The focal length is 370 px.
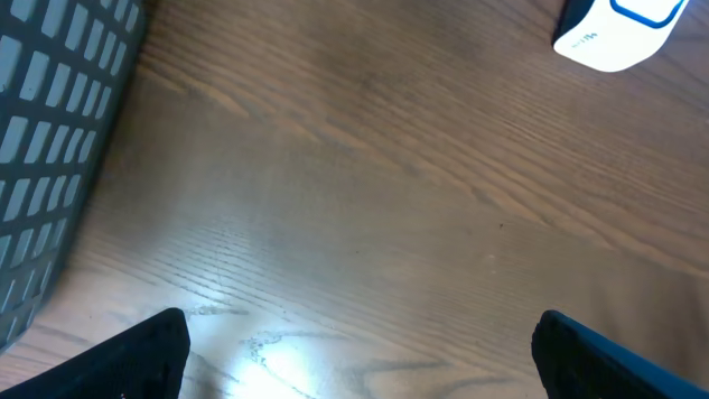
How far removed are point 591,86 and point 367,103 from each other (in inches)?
10.50

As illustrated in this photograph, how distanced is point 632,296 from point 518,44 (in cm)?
33.7

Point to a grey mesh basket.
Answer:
[43, 133]

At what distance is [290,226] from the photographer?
0.365 metres

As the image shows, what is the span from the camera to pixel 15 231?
22.9cm

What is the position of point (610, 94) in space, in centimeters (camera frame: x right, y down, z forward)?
(30.1, -12.3, 42.0)

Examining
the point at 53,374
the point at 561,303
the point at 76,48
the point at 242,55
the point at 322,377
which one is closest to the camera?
the point at 53,374

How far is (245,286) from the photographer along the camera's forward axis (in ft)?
1.184

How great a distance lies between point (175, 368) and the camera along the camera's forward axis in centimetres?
9.4

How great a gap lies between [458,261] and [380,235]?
0.309 ft

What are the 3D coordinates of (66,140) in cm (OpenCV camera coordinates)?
(-20.0, -4.1, 25.2)

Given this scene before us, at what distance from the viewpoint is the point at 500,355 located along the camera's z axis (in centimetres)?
41.4

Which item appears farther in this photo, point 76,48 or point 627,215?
point 627,215

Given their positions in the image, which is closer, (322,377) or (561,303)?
(322,377)

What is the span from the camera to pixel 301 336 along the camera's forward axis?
374mm

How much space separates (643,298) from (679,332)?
0.074m

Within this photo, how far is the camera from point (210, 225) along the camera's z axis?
351 millimetres

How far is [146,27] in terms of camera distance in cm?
33.0
